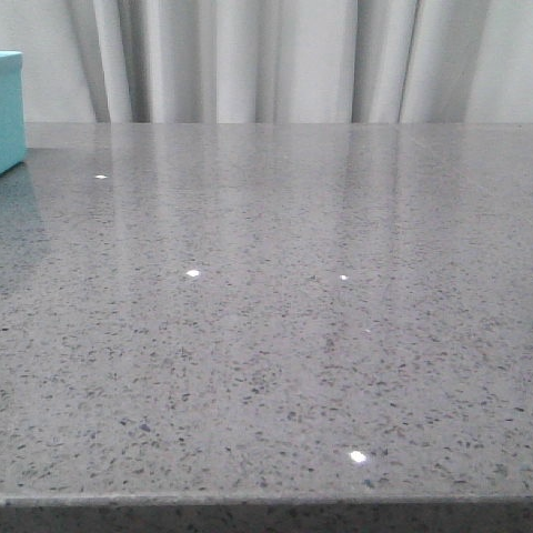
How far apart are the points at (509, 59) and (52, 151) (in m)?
0.652
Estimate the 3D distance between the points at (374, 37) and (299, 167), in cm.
20.0
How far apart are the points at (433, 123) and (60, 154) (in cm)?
52.6
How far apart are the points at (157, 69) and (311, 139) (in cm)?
23.1
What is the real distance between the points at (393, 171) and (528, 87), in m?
0.217
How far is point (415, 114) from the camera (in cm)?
75.1
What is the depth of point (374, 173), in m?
0.776
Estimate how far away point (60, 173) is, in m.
0.767
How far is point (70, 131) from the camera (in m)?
0.752
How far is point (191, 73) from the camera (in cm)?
79.8
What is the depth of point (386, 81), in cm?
73.1
